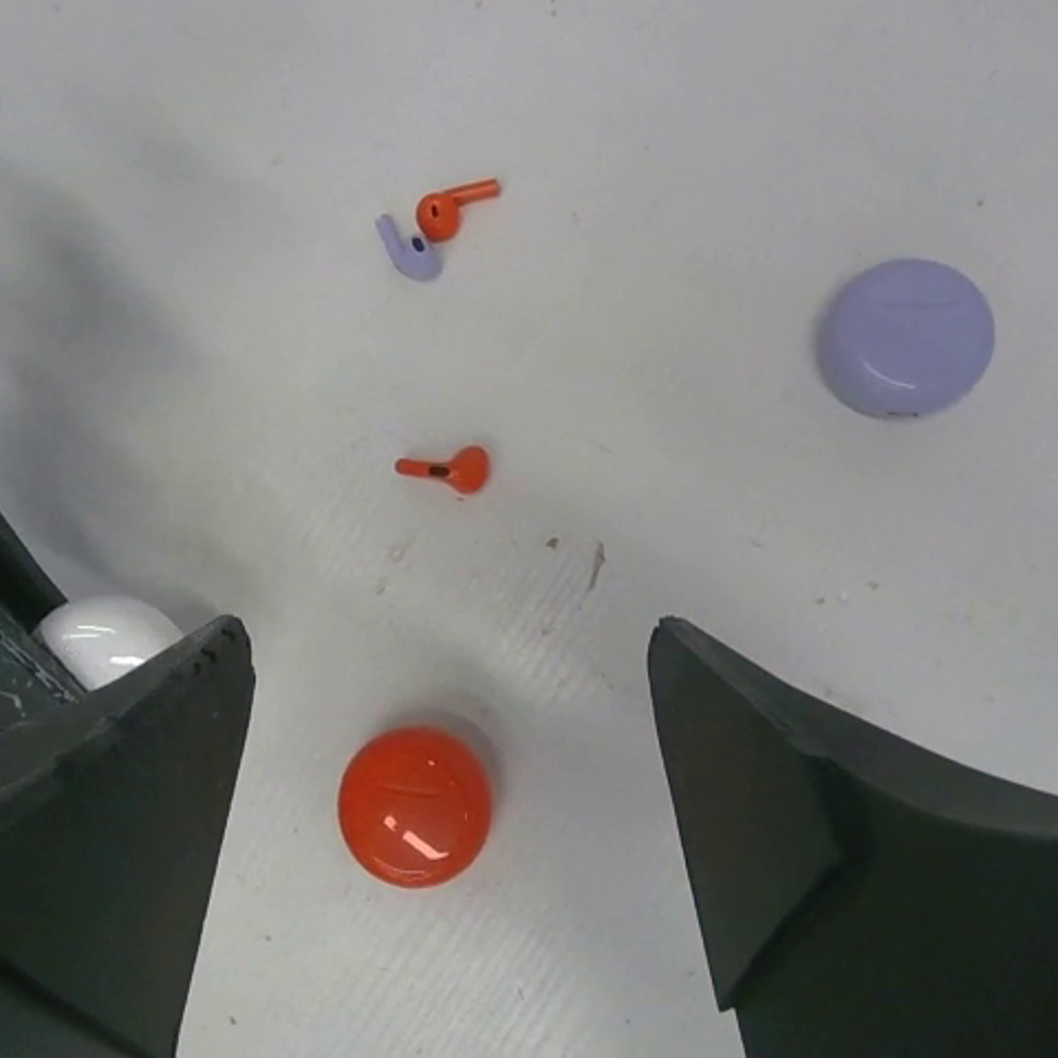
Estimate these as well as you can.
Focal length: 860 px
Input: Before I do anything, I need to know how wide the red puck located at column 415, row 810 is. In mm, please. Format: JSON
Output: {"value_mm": 48}
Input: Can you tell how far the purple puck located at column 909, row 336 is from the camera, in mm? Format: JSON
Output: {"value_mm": 259}
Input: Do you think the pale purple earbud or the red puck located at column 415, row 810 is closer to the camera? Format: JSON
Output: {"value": "red puck"}
